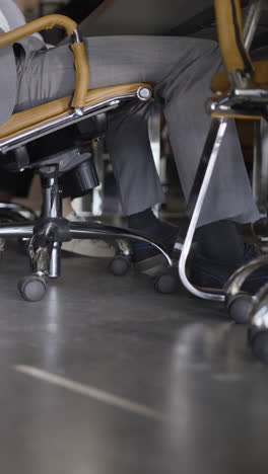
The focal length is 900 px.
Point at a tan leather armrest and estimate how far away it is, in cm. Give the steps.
Pixel: (80, 75)
Edge pixels: (80, 43), (80, 106)
Apparent span = 106 - 43 = 63 px
Real span ≈ 14.8 cm
Distance from the camera = focal length × real span / apparent span = 900 × 14.8 / 63 = 211.4 cm
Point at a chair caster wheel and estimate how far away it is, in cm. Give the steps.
Pixel: (239, 307)
Edge pixels: (239, 293), (240, 323)
Apparent span = √((240 - 239)² + (323 - 293)²) = 30 px
Real span ≈ 6.4 cm
Distance from the camera = focal length × real span / apparent span = 900 × 6.4 / 30 = 192.0 cm
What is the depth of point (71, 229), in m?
2.419
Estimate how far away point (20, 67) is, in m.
2.184
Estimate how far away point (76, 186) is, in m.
2.626
